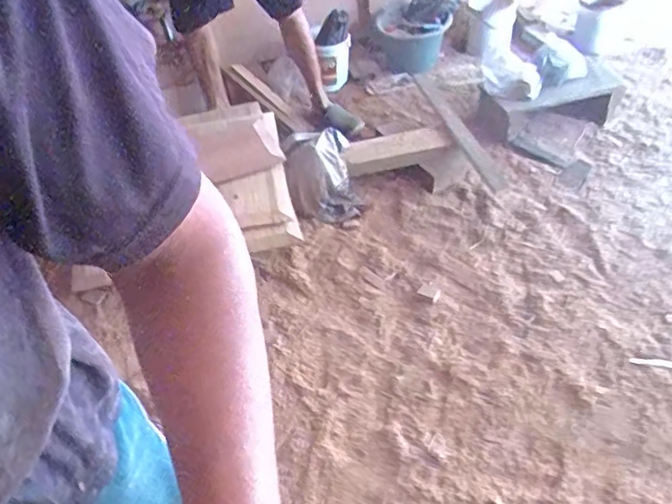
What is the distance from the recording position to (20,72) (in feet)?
0.688

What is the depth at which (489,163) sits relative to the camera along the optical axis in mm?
1619

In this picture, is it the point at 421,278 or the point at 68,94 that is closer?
the point at 68,94

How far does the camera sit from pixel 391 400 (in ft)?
4.247

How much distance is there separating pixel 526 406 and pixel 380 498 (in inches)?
13.78

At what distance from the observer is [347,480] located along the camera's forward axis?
1.205m

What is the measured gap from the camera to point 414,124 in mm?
1770

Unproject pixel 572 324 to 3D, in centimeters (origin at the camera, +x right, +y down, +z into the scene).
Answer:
(51.1, 15.6, 134.7)

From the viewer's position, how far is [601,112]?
159.0cm

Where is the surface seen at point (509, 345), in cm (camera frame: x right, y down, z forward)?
(37.8, 20.4, 134.8)

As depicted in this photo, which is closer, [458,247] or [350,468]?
[350,468]

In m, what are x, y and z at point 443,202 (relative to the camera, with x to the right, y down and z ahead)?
(0.295, -0.136, 1.690)

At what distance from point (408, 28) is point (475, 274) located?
2.496 ft

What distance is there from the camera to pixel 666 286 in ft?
4.461

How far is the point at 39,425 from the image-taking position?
32.4 cm

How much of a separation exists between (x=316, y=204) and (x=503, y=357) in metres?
0.635

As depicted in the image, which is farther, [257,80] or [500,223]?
[257,80]

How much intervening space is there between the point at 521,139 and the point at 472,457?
0.931 meters

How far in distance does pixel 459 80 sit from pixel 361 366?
0.992 metres

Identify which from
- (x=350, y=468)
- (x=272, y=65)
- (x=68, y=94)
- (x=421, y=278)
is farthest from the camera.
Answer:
(x=272, y=65)

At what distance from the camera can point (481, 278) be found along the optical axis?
144.9cm

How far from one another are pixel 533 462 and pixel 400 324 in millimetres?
417

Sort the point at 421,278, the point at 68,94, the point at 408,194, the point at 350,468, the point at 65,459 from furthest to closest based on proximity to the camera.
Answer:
the point at 408,194
the point at 421,278
the point at 350,468
the point at 65,459
the point at 68,94
